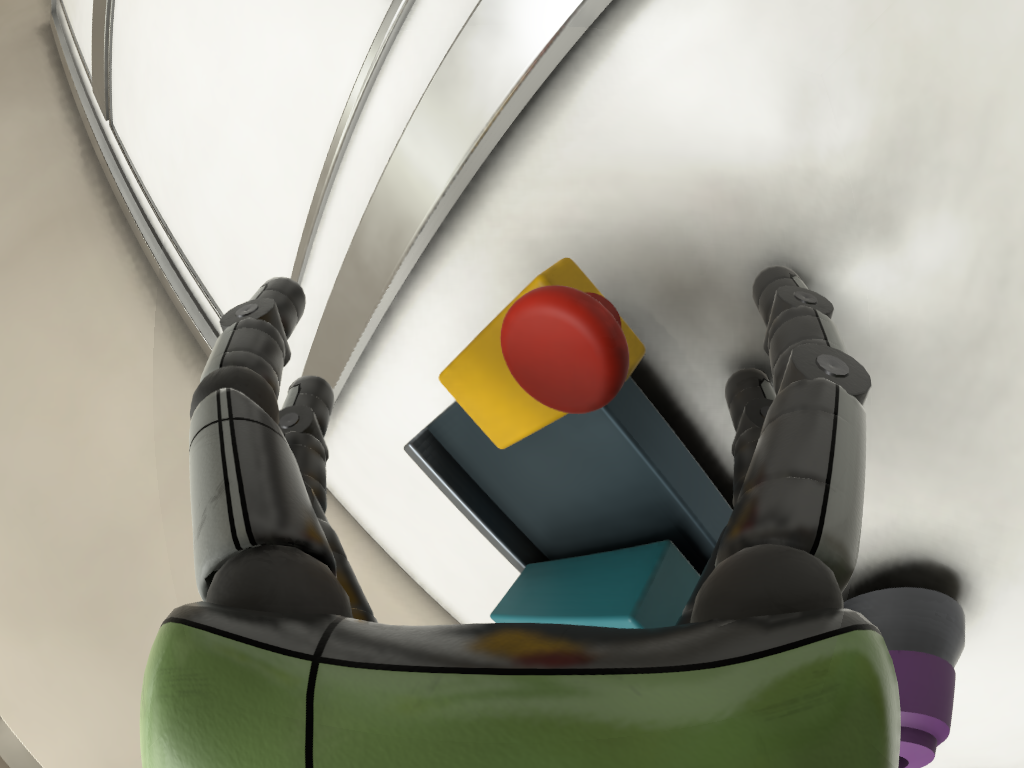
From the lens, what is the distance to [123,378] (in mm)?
406

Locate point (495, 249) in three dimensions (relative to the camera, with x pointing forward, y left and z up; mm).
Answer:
(181, 7, 55)

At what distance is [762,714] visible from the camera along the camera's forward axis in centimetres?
2.5

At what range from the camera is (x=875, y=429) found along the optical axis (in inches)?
4.94

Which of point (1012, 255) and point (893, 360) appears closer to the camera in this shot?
point (1012, 255)

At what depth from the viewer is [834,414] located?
60 mm

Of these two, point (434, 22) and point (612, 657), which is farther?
point (434, 22)

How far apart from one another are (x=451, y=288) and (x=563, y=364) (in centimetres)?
13.7

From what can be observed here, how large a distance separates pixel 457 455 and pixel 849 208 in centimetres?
18.6

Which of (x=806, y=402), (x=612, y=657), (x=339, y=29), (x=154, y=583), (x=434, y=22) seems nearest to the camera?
(x=612, y=657)

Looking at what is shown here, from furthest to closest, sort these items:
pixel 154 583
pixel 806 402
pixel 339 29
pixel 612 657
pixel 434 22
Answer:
1. pixel 154 583
2. pixel 339 29
3. pixel 434 22
4. pixel 806 402
5. pixel 612 657

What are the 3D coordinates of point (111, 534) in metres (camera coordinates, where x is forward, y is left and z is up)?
(0.340, 0.432, -0.162)

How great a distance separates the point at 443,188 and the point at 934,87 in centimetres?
16.2

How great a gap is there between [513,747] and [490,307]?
0.19m

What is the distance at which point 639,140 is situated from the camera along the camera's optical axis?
125mm

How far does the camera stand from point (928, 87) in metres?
0.07

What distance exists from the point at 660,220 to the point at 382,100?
12.9 cm

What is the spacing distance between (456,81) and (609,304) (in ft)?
0.32

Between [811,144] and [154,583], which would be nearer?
[811,144]

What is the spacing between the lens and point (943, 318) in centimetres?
9.4

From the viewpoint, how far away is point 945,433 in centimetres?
10.8

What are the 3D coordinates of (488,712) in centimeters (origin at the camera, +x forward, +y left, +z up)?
(2.6, 0.2, -2.3)

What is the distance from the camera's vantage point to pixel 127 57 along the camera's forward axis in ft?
0.93
